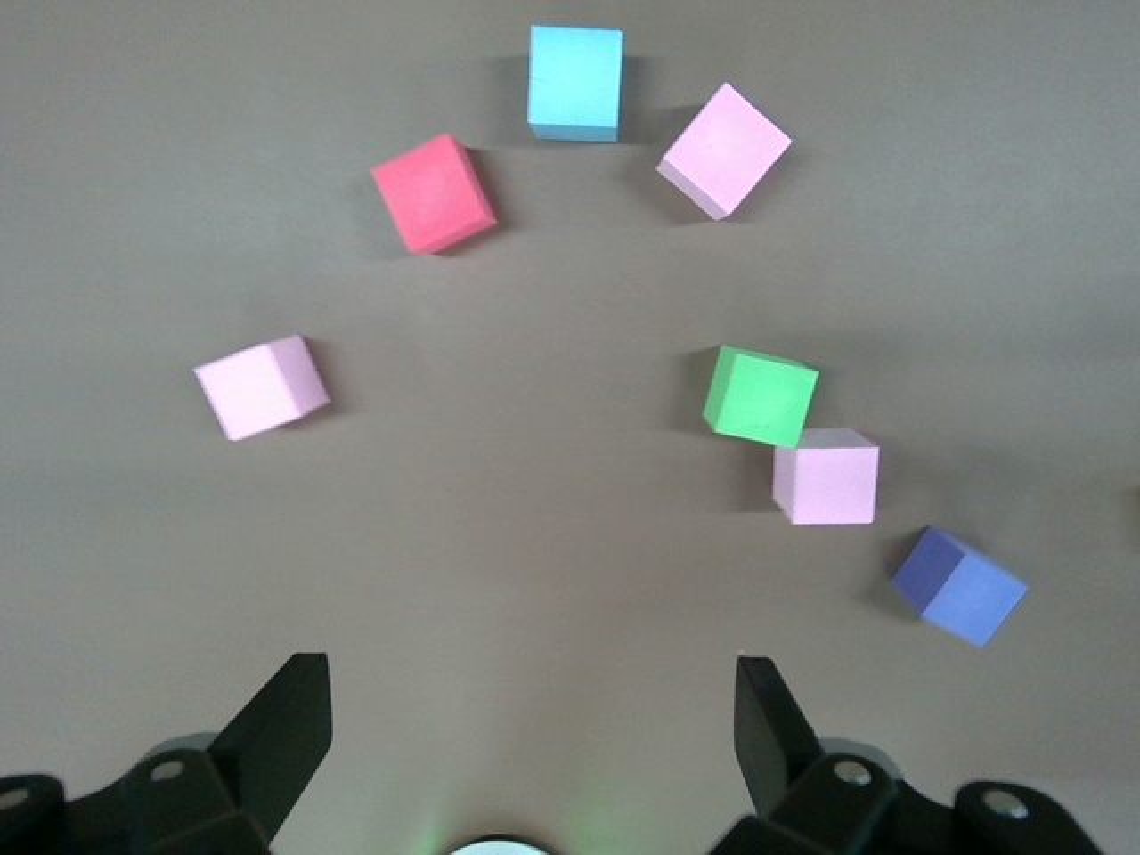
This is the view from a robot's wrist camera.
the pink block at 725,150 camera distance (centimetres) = 46.7
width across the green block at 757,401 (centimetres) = 7.2
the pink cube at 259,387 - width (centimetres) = 8.1
